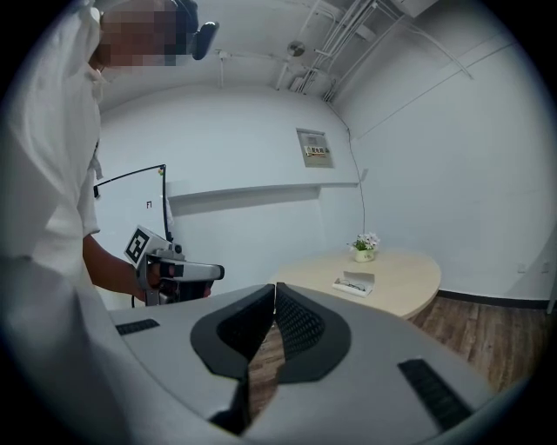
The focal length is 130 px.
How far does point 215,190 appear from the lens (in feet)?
3.750

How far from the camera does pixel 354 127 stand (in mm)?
1601

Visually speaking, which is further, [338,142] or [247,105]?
[338,142]

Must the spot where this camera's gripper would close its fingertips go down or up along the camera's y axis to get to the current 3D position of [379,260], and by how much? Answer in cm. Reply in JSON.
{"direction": "down", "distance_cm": 20.5}

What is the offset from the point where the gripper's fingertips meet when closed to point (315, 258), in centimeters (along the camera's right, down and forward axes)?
(31.8, 28.5, 100.1)

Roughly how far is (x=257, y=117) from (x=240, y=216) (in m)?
1.201

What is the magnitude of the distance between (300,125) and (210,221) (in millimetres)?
1612

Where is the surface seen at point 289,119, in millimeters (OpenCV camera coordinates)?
(122, -1306, 1466)

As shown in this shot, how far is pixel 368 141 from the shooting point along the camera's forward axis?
1476 millimetres

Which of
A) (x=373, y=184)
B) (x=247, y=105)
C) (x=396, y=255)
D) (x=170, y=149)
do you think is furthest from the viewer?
(x=373, y=184)

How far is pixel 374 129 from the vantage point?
1331mm

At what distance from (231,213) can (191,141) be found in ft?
2.889

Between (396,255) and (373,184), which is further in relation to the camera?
(373,184)

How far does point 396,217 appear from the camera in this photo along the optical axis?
1332mm

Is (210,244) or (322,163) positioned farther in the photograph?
(322,163)

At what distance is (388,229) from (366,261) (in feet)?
3.718

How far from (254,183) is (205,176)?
18.72 inches

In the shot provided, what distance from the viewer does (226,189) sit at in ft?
3.911

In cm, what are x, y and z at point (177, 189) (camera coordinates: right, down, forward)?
(-95.7, -28.1, 103.1)

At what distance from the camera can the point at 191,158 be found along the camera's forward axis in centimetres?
108.9

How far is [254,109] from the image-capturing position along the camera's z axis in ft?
4.386

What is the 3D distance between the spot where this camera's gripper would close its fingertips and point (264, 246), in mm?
1312

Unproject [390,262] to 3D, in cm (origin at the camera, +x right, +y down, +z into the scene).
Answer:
(64.7, 25.3, 62.1)

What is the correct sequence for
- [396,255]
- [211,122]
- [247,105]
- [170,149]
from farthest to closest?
1. [247,105]
2. [211,122]
3. [170,149]
4. [396,255]

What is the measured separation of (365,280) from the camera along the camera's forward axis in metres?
0.485

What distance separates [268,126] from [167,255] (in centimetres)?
166.0

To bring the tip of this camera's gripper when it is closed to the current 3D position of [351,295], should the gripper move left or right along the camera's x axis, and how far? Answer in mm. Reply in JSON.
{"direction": "right", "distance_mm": 296}
